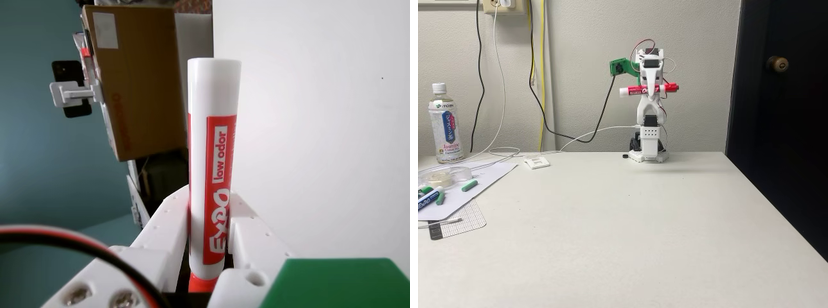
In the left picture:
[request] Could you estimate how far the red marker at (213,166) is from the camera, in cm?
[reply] 9.7 cm
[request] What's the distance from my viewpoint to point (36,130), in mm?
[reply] 2702 mm
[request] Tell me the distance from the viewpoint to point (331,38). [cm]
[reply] 21.8 cm
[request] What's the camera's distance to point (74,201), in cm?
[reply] 319.5 cm
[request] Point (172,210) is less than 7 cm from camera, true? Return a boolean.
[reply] false
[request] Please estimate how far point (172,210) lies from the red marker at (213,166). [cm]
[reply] 3.1 cm
